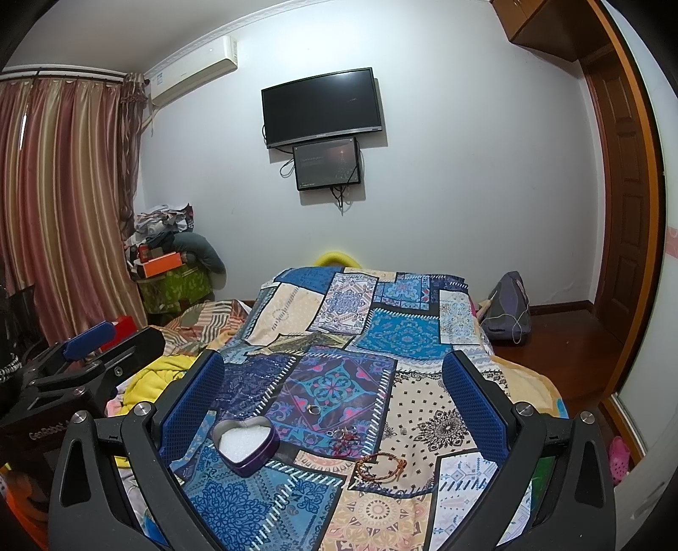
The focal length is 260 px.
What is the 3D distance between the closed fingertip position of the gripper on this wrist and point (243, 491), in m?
0.299

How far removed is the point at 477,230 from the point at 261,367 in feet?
4.917

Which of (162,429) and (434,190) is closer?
(162,429)

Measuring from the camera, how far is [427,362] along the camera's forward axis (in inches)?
21.51

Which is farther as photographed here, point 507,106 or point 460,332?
point 507,106

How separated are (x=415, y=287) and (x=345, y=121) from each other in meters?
1.075

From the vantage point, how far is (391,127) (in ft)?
4.436

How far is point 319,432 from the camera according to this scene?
368 mm

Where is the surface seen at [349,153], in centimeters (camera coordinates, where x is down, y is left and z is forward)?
(-73.6, -11.2, 139.4)

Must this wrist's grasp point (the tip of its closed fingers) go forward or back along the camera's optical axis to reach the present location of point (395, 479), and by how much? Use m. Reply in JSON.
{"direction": "forward", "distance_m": 0.145}

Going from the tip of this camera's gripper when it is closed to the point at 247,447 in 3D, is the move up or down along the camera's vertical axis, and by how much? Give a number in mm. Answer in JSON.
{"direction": "down", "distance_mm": 198}

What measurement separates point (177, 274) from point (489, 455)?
1869 millimetres

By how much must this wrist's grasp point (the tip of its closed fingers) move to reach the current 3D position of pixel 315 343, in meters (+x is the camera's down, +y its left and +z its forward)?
(0.113, 0.038, 0.488)

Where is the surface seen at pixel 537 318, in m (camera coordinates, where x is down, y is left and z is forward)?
(0.274, -1.496, 1.444)

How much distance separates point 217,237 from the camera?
184.2 centimetres

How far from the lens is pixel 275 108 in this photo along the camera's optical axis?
1377 millimetres

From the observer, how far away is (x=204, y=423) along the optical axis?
1.427ft

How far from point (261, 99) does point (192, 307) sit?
1.426 m

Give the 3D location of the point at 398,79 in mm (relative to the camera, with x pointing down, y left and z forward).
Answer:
(-1239, -419, 1224)

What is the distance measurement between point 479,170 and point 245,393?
5.389ft

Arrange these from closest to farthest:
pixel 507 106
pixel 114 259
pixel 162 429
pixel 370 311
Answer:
pixel 162 429
pixel 370 311
pixel 507 106
pixel 114 259

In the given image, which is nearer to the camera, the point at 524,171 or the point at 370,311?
the point at 370,311

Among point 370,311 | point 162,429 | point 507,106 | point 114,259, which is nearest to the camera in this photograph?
point 162,429

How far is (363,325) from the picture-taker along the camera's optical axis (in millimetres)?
790

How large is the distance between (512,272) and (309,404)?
5.241 feet

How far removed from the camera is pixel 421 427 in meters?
0.355

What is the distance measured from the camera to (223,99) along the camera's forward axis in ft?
4.836
